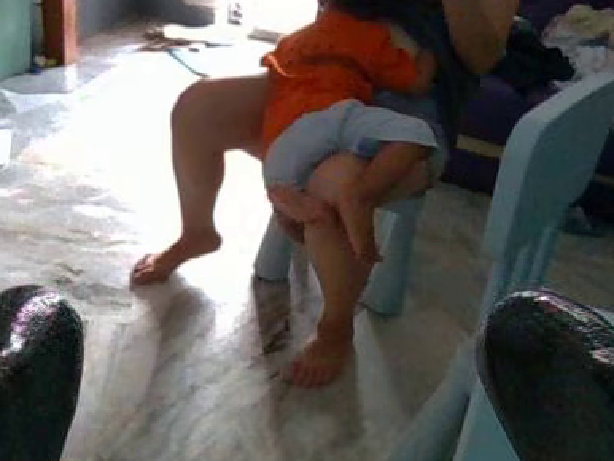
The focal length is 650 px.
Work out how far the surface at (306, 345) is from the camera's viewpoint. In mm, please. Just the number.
1314
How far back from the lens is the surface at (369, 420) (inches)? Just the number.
46.8
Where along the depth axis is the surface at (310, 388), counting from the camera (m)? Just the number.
1.226
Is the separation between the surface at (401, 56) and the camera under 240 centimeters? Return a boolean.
True
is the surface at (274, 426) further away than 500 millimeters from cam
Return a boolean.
True
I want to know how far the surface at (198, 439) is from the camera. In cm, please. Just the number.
107.2
